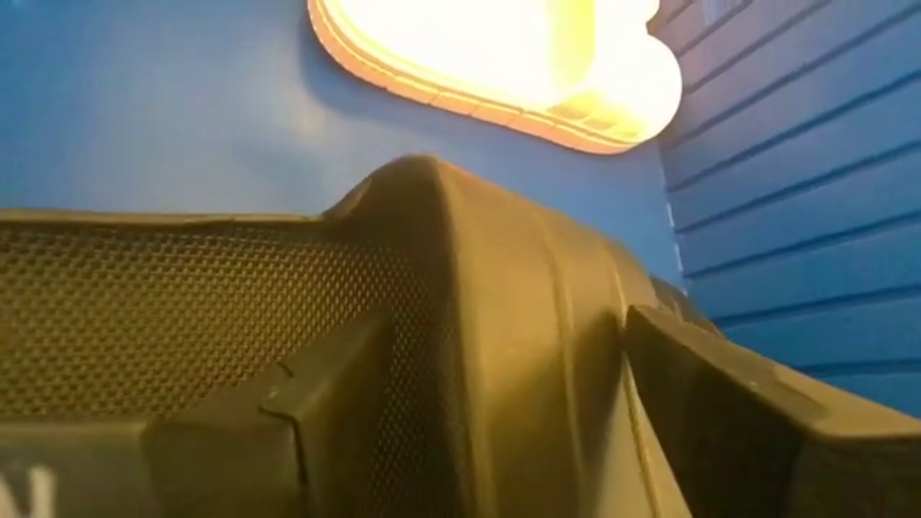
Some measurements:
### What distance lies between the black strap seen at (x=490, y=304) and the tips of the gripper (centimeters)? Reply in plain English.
Estimated at 2.4 cm.

